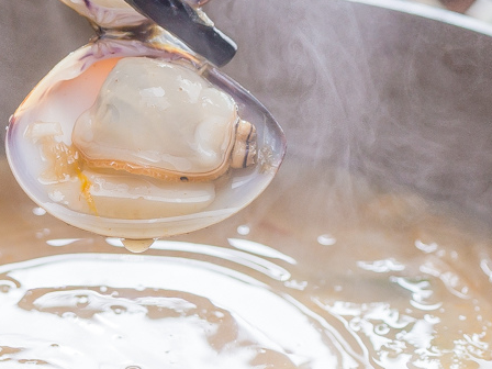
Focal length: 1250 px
1. I'd like to know the distance between the clam at pixel (137, 74) and the open clam shell at pixel (142, 142). Answer in millimetres.
12mm
2. In the real world, how long is the open clam shell at pixel (142, 142) (millimetres)?
49mm
